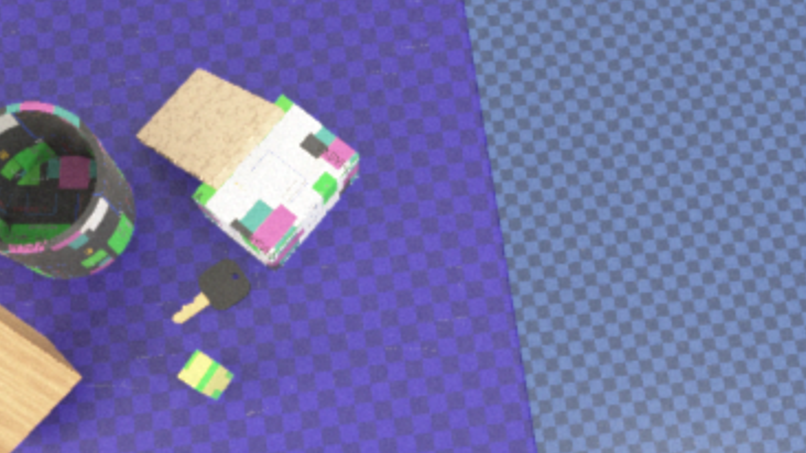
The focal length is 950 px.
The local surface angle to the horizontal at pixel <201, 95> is 35°.
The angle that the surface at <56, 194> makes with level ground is 0°.
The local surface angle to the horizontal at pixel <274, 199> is 0°.
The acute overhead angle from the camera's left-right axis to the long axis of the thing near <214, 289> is 37°.
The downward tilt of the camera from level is 76°.
